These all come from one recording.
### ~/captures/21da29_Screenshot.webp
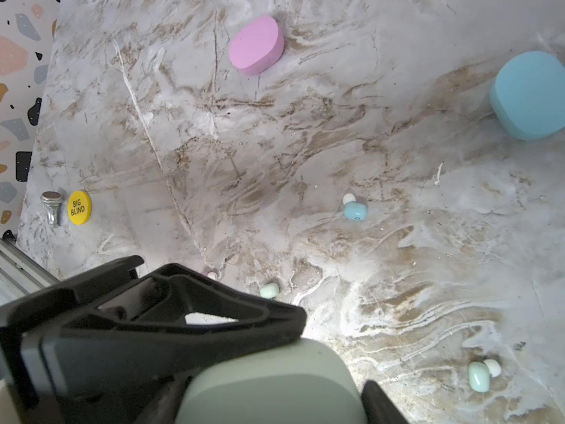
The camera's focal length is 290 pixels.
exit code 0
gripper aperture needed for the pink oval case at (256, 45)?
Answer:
Around 5.9 cm.
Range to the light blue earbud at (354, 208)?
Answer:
Around 27.1 cm.
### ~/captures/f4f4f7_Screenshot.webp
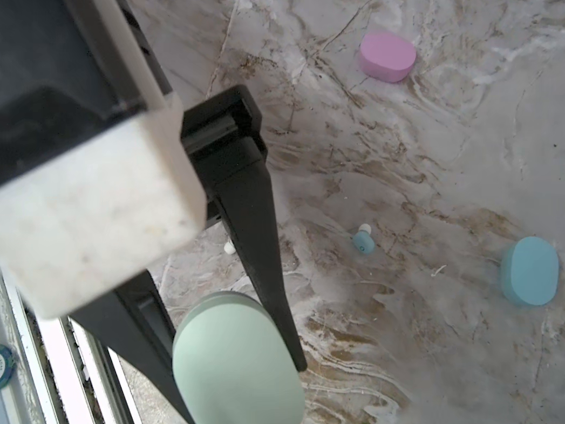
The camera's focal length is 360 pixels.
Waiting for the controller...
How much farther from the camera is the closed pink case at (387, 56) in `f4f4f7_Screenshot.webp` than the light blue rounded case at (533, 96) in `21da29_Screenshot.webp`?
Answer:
17.4 cm.
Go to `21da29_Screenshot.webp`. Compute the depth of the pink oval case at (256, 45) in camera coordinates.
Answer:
Around 29.9 cm.
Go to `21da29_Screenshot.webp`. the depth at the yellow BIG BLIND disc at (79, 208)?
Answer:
Around 44.9 cm.
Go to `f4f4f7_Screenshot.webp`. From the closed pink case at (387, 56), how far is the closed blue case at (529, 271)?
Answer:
Around 24.1 cm.
